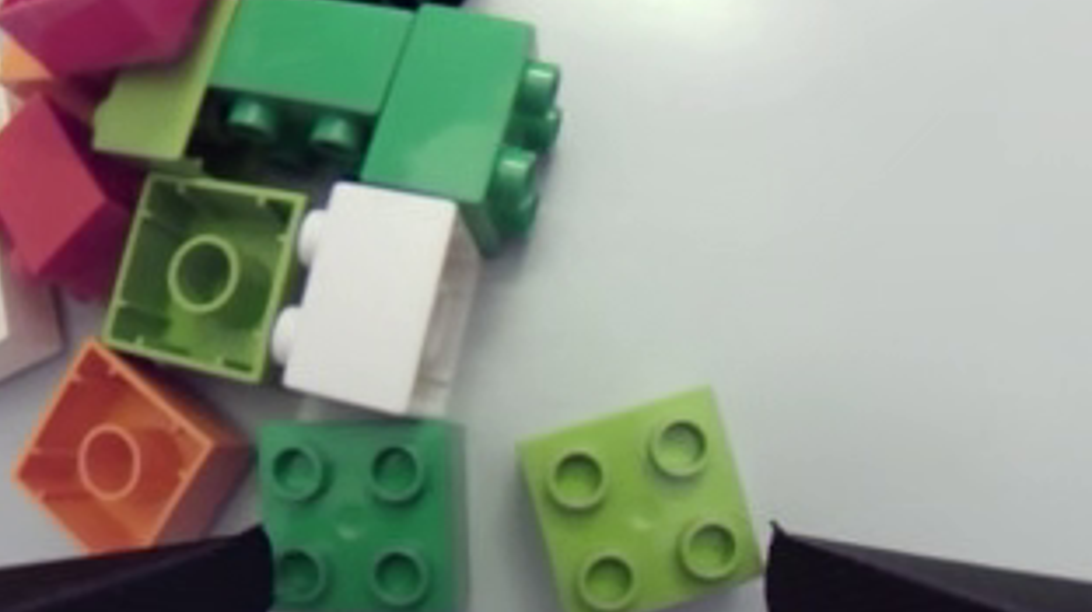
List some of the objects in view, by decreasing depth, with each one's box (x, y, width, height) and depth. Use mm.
- green toy block: [105, 175, 203, 206]; 130 mm
- orange toy block: [14, 339, 238, 214]; 126 mm
- green toy block: [360, 7, 200, 248]; 115 mm
- white toy block: [273, 182, 207, 234]; 112 mm

